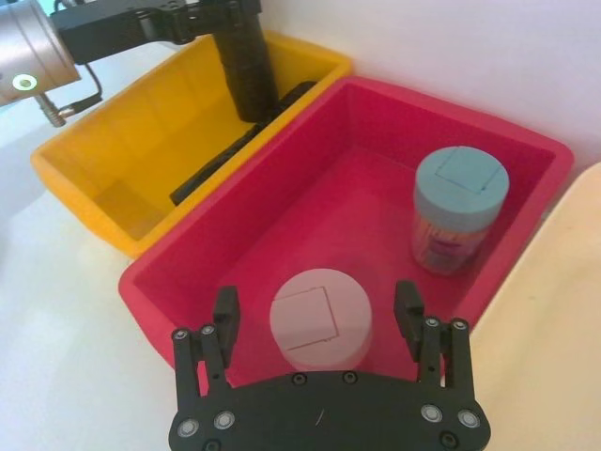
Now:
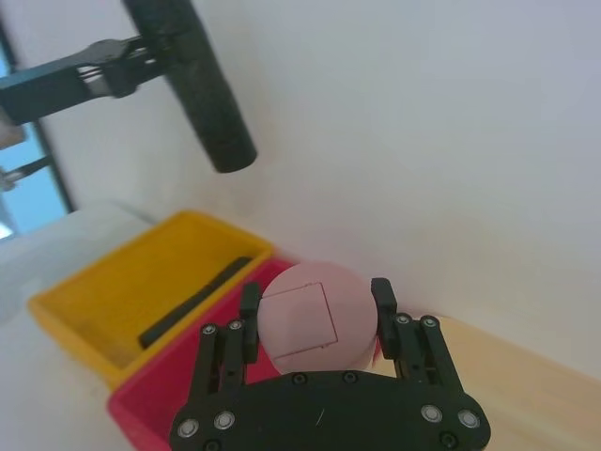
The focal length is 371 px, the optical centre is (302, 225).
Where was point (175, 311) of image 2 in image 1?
[213, 161]
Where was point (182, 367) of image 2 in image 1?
[225, 236]
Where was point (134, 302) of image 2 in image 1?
[172, 154]
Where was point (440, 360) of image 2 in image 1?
on the gripper
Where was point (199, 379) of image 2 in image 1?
on the gripper
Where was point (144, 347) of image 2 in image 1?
[178, 209]
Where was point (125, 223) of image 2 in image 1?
[158, 59]
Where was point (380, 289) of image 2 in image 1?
on the gripper
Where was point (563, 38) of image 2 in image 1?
out of view
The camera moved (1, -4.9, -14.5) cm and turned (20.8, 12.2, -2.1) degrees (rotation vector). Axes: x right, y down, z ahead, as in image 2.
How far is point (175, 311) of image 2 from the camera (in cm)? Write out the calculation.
Same point in image 1: (213, 161)
Lens distortion: small
Corrected for the turn = (213, 161) rotated by (-20.8, -12.2, 2.1) degrees = (123, 293)
Disparity in x = 123 - 175 = -52 px
Pixels from centre = 123 - 302 = -179 px
Depth = (focal length · move right - pixels from centre · move ahead) / disparity = (371 · 1 - (-179) · (-14.5)) / (-52) = (371 - 2595.5) / (-52) = -2224.5 / (-52) = 42.8 cm
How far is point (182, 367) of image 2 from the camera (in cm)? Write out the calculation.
Same point in image 1: (225, 236)
Lens distortion: small
Corrected for the turn = (225, 236) rotated by (-20.8, -12.2, 2.1) degrees = (123, 381)
Disparity in x = 123 - 182 = -59 px
Pixels from centre = 123 - 302 = -179 px
Depth = (focal length · move right - pixels from centre · move ahead) / disparity = (371 · 1 - (-179) · (-14.5)) / (-59) = (371 - 2595.5) / (-59) = -2224.5 / (-59) = 37.7 cm
